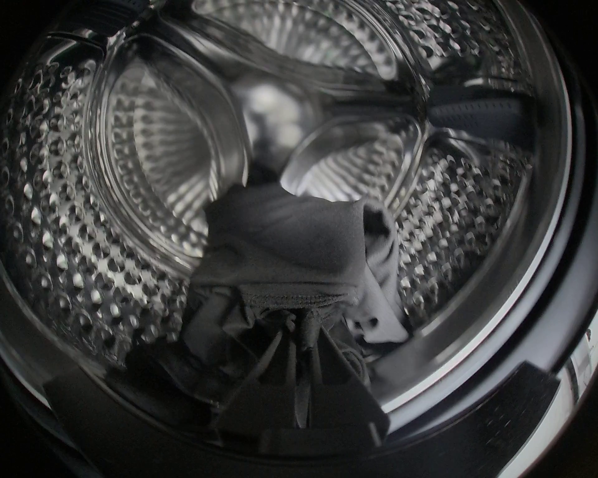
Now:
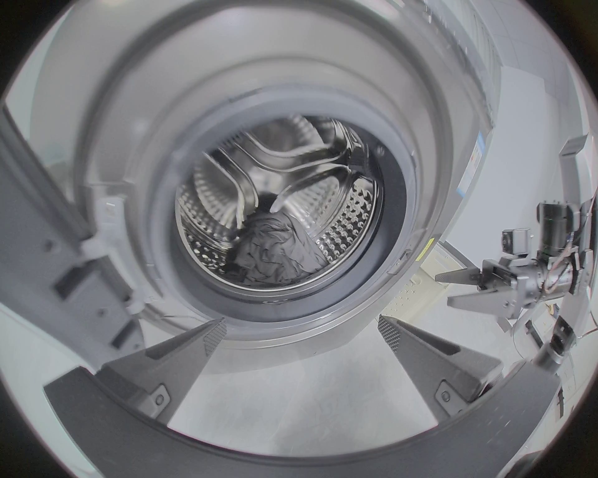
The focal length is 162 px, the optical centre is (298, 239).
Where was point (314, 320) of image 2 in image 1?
out of view
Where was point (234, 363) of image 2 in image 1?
out of view
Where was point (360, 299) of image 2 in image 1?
out of view
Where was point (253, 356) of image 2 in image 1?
out of view
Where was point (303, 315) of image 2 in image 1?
out of view
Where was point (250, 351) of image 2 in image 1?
out of view
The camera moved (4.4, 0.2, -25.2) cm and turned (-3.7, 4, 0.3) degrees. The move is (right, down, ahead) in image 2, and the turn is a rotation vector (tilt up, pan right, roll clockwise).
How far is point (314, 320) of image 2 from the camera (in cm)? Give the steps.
Match in image 1: out of view, so can't triangulate
Depth ≈ 28.1 cm
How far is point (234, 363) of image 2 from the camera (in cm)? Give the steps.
Match in image 1: out of view, so can't triangulate
Depth ≈ 32.0 cm
